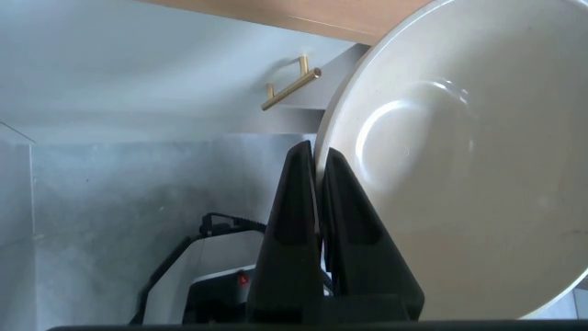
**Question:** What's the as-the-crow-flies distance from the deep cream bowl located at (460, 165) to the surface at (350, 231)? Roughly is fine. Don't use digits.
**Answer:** eleven centimetres

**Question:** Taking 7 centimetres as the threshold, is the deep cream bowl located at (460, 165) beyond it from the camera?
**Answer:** yep

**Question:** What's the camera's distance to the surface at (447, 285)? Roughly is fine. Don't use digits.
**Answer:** fifteen centimetres

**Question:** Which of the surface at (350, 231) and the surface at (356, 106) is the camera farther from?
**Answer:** the surface at (356, 106)

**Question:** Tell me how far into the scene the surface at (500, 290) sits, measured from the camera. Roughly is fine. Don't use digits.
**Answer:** fourteen centimetres

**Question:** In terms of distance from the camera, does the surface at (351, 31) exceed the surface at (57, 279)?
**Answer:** nope

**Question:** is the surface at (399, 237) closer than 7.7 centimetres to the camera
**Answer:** nope

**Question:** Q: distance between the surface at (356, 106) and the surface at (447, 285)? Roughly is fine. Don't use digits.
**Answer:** ten centimetres

